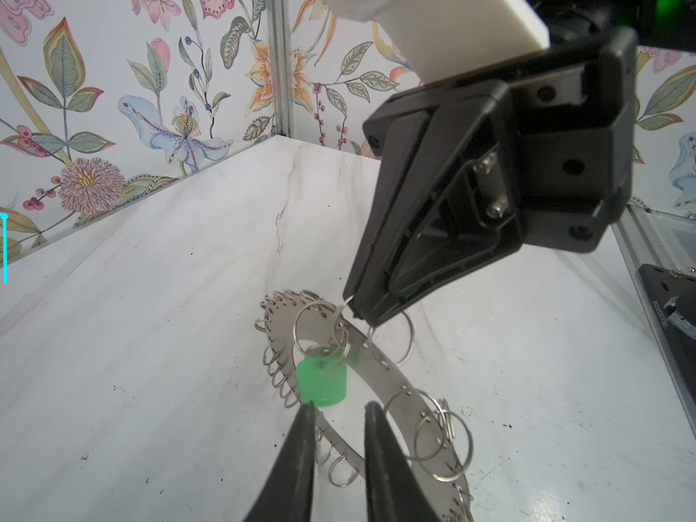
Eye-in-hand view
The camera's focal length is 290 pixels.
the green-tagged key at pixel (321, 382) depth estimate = 12 centimeters.
